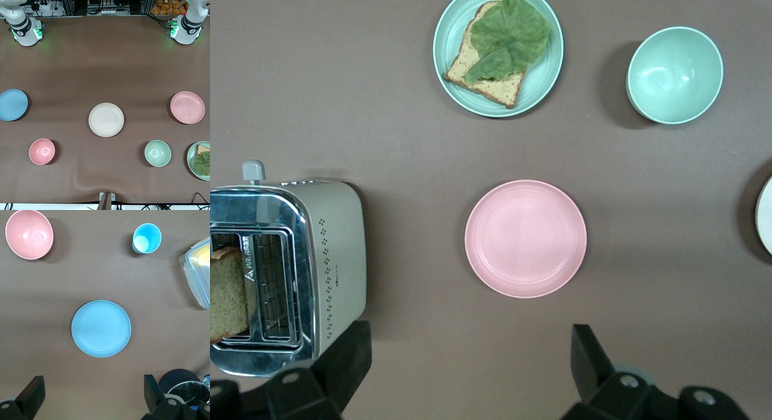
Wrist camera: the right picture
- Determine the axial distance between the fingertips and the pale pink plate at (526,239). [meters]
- approximately 0.413 m
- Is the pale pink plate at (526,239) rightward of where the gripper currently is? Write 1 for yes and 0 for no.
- 1
